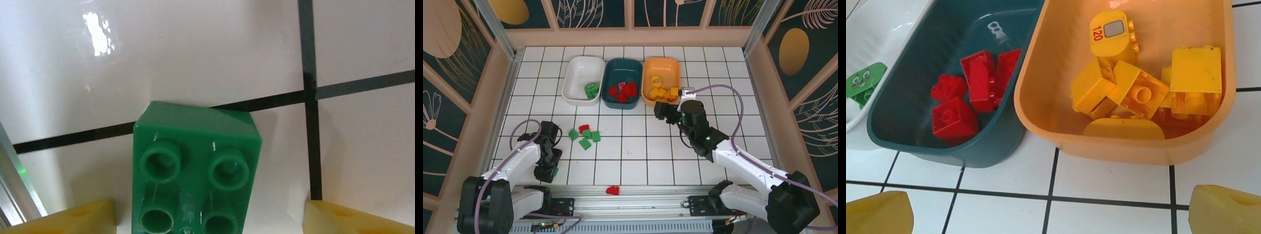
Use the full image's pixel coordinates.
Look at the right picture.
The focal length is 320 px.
**Figure out whether the teal tray seen at (919, 76) lies left or right of the hand.**
left

**Find the distance between the teal tray seen at (919, 76) and the camera. (Unit: cm) Digits only.**
38.6

